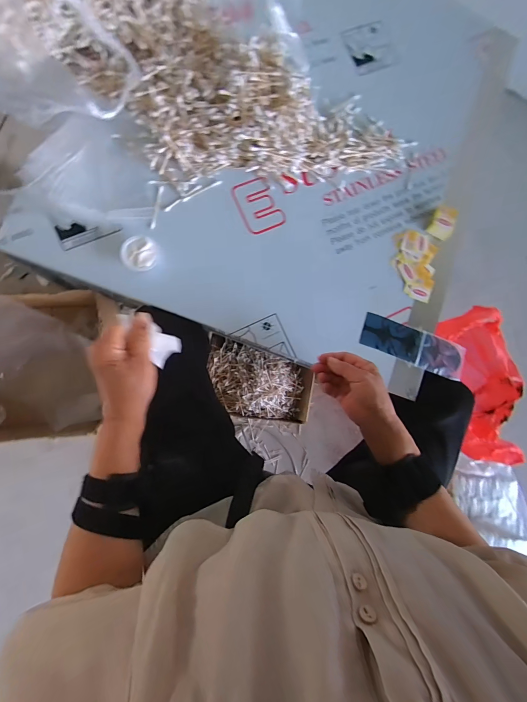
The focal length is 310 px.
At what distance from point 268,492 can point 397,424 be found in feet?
0.619

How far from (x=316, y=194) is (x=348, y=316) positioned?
0.732 ft

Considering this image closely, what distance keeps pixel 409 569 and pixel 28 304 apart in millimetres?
906

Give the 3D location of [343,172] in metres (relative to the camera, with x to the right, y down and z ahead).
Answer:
(0.143, -0.318, 0.552)

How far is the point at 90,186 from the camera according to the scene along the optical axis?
485 mm

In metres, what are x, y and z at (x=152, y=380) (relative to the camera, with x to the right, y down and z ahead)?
(-0.122, 0.033, 0.340)

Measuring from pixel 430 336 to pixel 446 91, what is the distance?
2.257ft

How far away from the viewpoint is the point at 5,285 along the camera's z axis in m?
0.871

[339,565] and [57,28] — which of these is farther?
[57,28]

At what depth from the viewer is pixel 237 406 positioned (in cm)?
89.2

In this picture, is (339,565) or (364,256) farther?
(364,256)

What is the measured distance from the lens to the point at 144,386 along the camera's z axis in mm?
332

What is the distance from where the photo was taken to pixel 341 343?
0.559 metres

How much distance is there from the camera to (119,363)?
315mm

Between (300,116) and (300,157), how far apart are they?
0.056 metres

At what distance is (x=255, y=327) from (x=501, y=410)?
0.731 m

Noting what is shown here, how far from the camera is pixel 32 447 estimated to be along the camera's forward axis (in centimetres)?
90.8

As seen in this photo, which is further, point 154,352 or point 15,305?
point 15,305

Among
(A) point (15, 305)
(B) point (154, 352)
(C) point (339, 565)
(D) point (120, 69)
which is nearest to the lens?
(C) point (339, 565)

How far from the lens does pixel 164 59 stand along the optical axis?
0.485m

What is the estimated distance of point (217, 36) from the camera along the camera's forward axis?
51.6 centimetres

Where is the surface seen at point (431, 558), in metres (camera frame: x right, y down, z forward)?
(0.146, 0.181, 0.271)

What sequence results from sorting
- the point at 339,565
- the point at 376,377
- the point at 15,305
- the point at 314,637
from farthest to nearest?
the point at 15,305, the point at 376,377, the point at 339,565, the point at 314,637
